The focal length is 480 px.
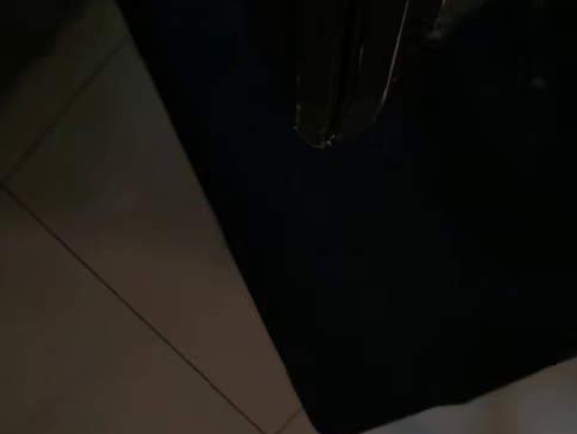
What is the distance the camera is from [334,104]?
8.3 cm

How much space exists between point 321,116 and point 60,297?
868mm

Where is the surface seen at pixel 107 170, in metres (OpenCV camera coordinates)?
(-0.303, -0.078, 0.798)

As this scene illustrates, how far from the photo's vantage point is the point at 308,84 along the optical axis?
81 mm

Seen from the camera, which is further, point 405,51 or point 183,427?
point 183,427

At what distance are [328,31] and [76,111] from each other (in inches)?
32.08

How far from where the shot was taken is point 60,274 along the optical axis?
0.831m

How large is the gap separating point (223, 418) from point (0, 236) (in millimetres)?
505

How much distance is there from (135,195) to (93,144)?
11.1cm

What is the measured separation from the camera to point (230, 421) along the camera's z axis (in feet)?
2.816

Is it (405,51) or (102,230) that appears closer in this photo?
(405,51)

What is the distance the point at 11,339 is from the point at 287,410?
509mm

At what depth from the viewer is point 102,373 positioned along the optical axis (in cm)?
85.5

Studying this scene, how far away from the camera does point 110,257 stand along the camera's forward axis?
82.3 cm

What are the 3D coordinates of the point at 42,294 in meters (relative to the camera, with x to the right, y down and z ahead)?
(-0.432, 0.136, 0.839)

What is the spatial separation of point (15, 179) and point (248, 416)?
1.910ft

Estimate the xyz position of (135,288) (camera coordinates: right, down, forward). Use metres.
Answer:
(-0.264, 0.124, 0.829)

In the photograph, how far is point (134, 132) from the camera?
2.562ft

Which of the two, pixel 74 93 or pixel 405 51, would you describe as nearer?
pixel 405 51

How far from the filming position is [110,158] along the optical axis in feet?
2.605

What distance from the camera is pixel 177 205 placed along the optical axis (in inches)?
31.31
